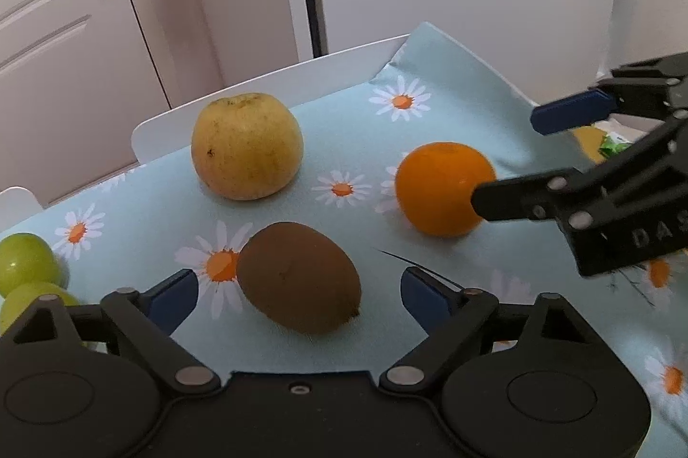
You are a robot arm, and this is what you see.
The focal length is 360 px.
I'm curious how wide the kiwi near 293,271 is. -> about 6.1 cm
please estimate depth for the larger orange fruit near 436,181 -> about 17.3 cm
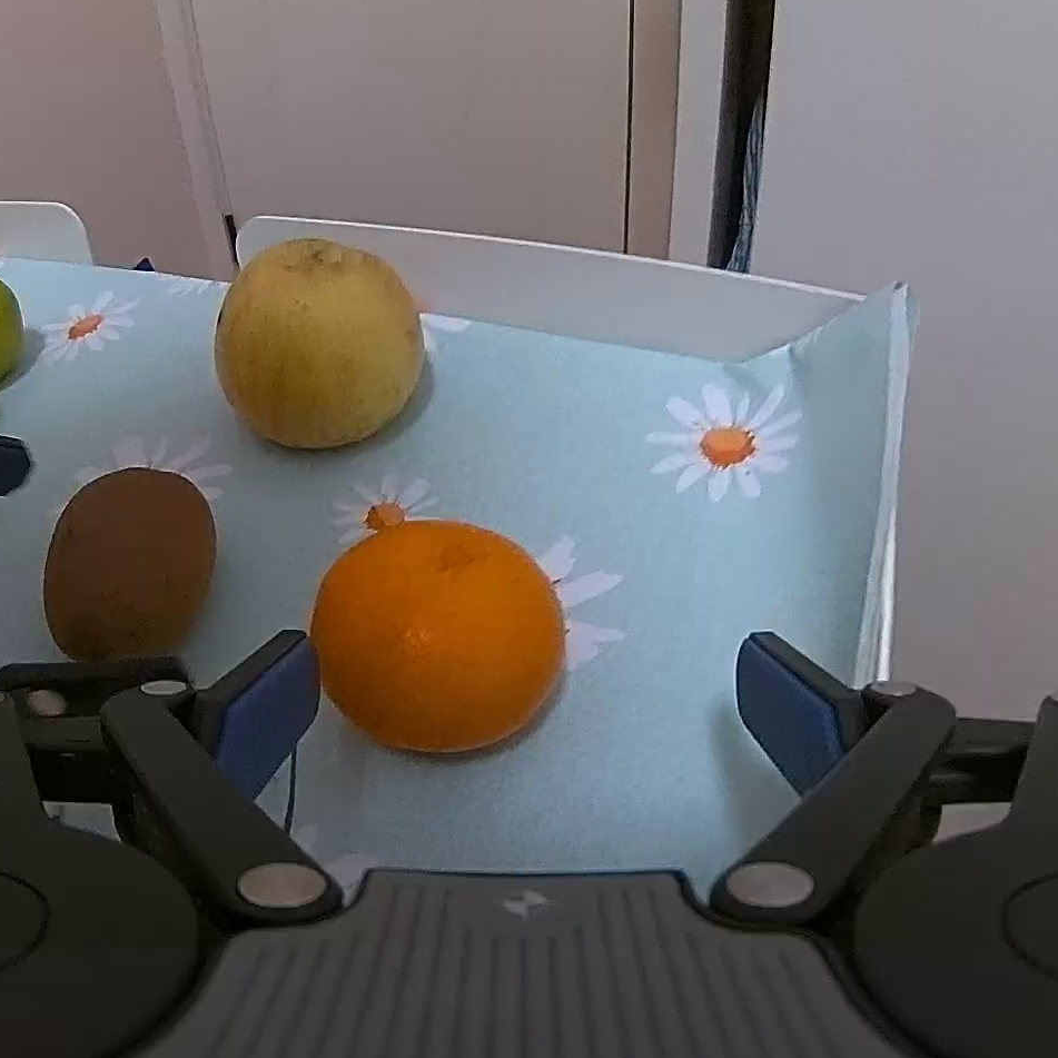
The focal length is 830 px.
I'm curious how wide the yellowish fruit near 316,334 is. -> about 6.8 cm
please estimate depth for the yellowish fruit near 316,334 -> about 24.7 cm
